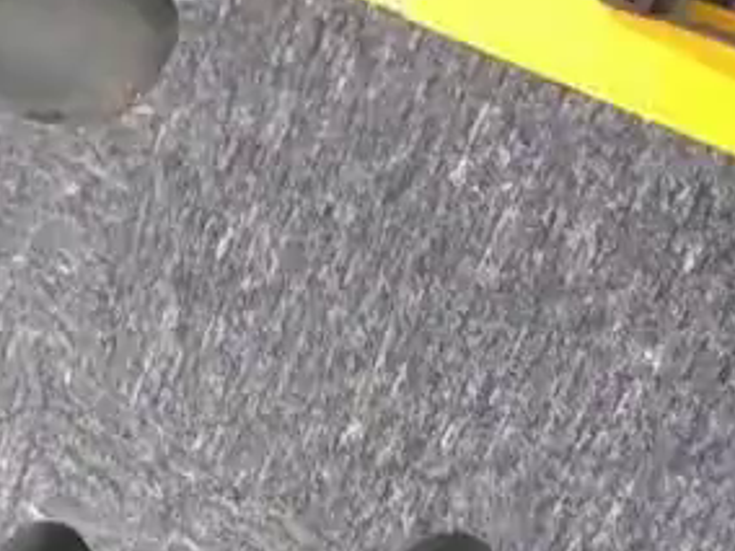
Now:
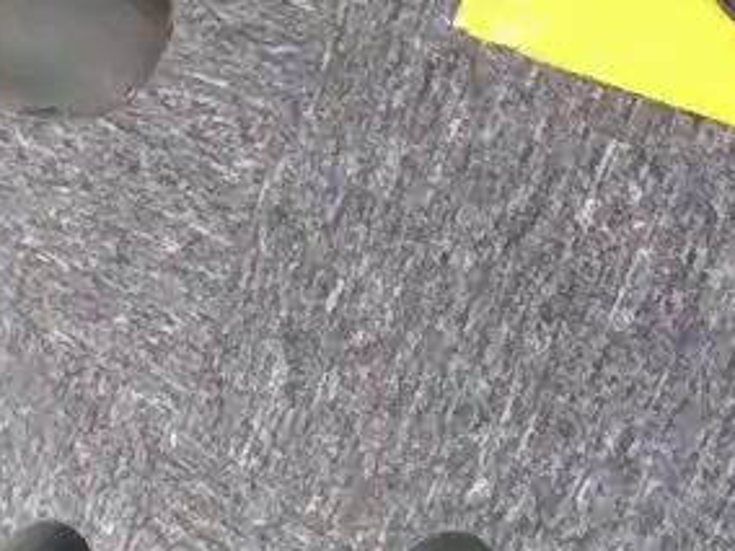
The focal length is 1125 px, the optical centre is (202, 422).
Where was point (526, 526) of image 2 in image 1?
[395, 467]
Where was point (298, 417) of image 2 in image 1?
[187, 359]
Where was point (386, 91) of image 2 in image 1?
[279, 46]
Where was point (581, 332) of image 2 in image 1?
[450, 286]
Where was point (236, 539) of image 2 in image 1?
[126, 474]
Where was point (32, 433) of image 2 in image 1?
out of view
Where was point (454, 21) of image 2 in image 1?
out of view
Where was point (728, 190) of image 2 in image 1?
[587, 157]
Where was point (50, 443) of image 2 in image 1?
out of view
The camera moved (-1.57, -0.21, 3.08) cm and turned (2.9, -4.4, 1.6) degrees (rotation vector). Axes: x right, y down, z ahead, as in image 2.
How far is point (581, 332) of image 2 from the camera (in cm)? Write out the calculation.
Same point in image 1: (450, 286)
Lens distortion: small
With the camera's turn undone = (450, 286) rotated by (-2.9, 4.4, -1.6) degrees = (538, 333)
Disparity in x = 538 - 581 = -43 px
Pixels from centre = 538 - 202 = 336 px
Depth = (focal length · move right - pixels from centre · move ahead) / disparity = (1125 · (-1.57) - 336 · 3.08) / (-43) = (-1766.25 - 1034.88) / (-43) = -2801.13 / (-43) = 65.1 cm
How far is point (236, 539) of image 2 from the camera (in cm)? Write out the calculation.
Same point in image 1: (126, 474)
Lens distortion: small
With the camera's turn undone = (126, 474) rotated by (-2.9, 4.4, -1.6) degrees = (215, 532)
Disparity in x = 215 - 236 = -21 px
Pixels from centre = 215 - 202 = 13 px
Depth = (focal length · move right - pixels from centre · move ahead) / disparity = (1125 · (-1.57) - 13 · 3.08) / (-21) = (-1766.25 - 40.04) / (-21) = -1806.29 / (-21) = 86.0 cm
